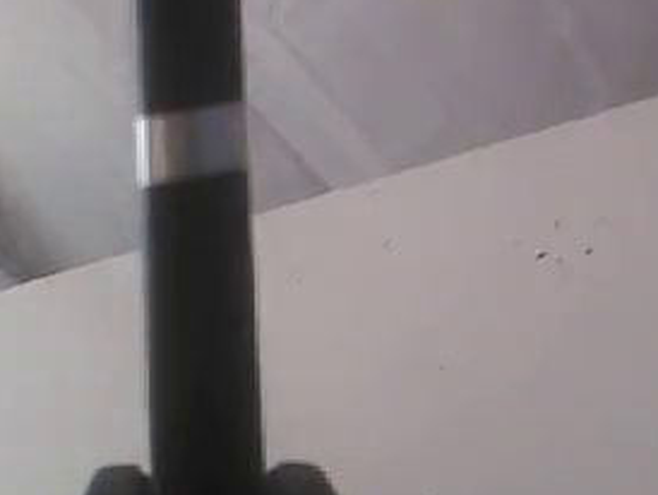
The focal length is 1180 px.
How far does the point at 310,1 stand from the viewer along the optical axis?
2.091ft

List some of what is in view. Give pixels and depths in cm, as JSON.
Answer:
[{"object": "handle", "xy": [190, 99], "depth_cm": 10.1}]

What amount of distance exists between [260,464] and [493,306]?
319 mm

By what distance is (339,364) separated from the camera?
0.46 meters

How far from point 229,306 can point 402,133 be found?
1.897 ft

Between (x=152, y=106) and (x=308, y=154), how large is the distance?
0.62 m

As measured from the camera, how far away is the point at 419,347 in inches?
16.89

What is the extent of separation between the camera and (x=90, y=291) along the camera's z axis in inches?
28.26

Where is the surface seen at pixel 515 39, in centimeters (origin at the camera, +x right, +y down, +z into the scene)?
(9.0, -10.2, 59.4)

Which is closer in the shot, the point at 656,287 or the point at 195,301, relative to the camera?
the point at 195,301

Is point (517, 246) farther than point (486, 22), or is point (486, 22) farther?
point (486, 22)

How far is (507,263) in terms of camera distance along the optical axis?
432 millimetres

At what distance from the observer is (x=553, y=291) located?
15.79 inches

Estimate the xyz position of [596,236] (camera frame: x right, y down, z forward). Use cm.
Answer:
(8.8, -0.4, 40.9)

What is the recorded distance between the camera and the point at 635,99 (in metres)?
0.59

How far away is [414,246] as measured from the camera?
486 millimetres

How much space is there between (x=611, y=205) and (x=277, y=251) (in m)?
0.20

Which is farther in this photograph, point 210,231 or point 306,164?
point 306,164
